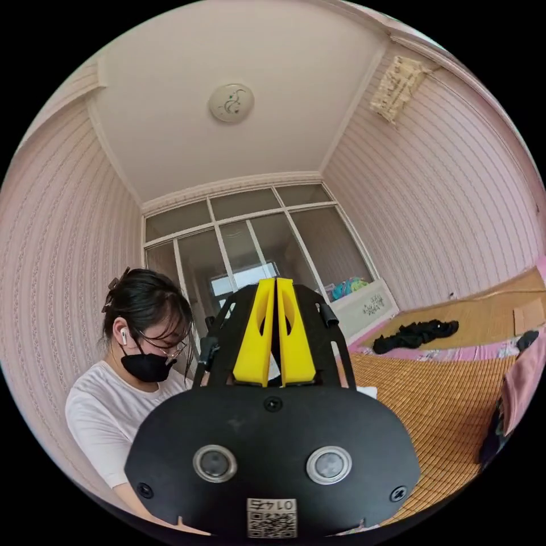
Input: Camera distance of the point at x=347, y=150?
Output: Around 1.80 meters.
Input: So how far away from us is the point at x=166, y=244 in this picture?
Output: 1.84 meters from the camera.
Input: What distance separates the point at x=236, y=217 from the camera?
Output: I'd estimate 2.04 meters.
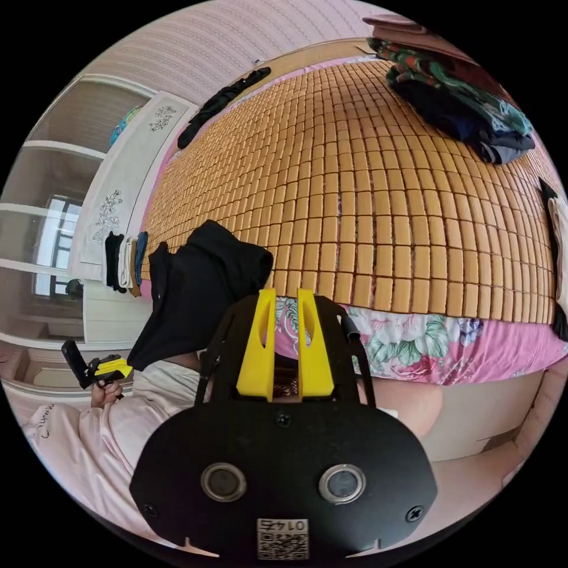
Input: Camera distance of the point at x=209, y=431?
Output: Around 0.04 meters.
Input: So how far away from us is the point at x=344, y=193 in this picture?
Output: 0.22 meters from the camera.
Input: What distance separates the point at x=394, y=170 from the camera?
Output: I'd estimate 0.18 meters.
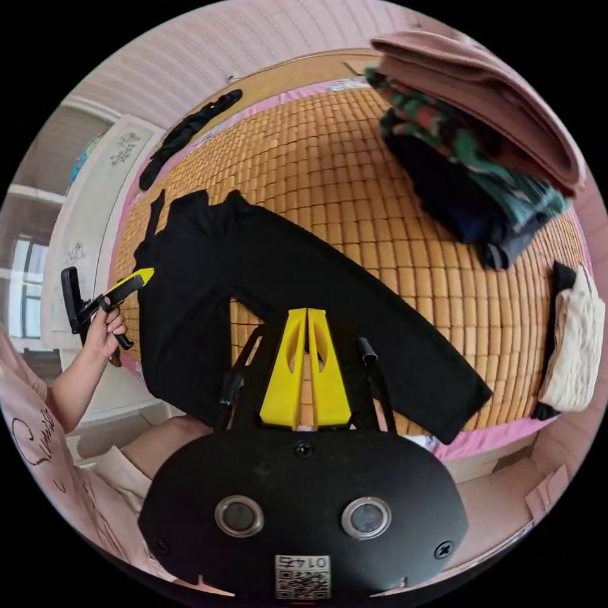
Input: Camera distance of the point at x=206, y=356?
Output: Around 0.35 meters.
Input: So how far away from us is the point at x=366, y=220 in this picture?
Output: 0.25 meters from the camera.
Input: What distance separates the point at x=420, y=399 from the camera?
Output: I'd estimate 0.21 meters.
